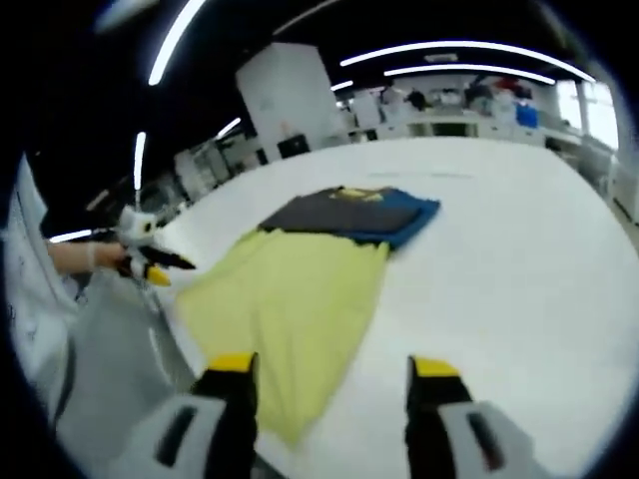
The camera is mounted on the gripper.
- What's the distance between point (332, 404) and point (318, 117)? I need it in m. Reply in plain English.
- A string stretched from point (332, 404) to point (318, 117) would measure 3.336 metres.
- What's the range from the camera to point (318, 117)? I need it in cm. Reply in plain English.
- Along the camera's viewing axis, point (318, 117) is 261.3 centimetres out.
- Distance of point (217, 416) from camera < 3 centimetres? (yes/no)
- no
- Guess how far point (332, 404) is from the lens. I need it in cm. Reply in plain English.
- From the lens, point (332, 404) is about 13.4 centimetres away.
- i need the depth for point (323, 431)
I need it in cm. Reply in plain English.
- The depth of point (323, 431) is 11.7 centimetres.
